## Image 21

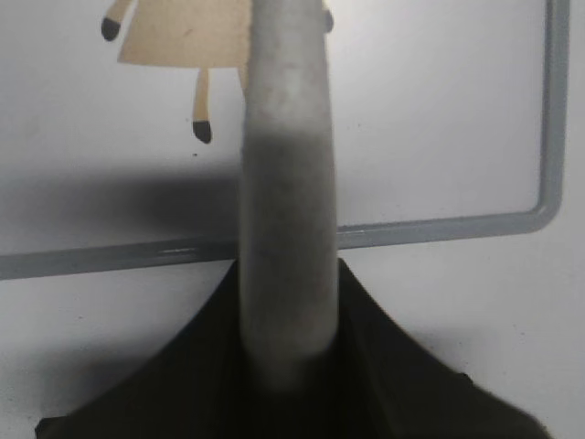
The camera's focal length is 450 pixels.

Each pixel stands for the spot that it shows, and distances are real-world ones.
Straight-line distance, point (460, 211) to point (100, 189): 4.4 inches.
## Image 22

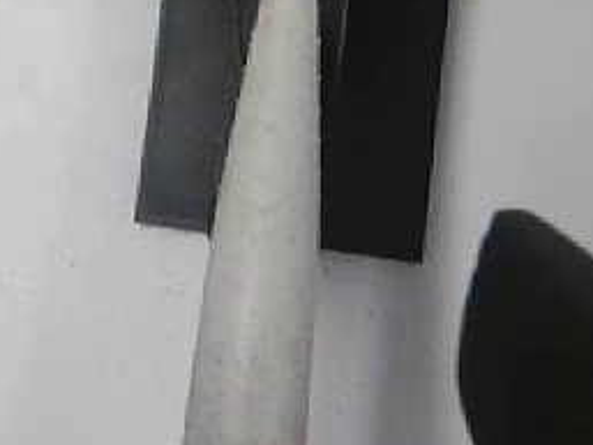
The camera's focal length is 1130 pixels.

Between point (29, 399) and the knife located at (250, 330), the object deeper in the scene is point (29, 399).
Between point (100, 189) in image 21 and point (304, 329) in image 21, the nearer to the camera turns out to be point (304, 329) in image 21.
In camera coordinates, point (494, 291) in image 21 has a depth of 6.2 inches.
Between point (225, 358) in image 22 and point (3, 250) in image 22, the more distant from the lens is point (3, 250) in image 22.
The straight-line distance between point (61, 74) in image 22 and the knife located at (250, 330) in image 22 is 6.5 inches.
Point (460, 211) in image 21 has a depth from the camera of 5.6 inches.
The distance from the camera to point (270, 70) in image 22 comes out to 6.9 inches.
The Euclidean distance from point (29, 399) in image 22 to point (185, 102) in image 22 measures 3.7 inches.
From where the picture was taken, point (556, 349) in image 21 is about 6.4 inches away.
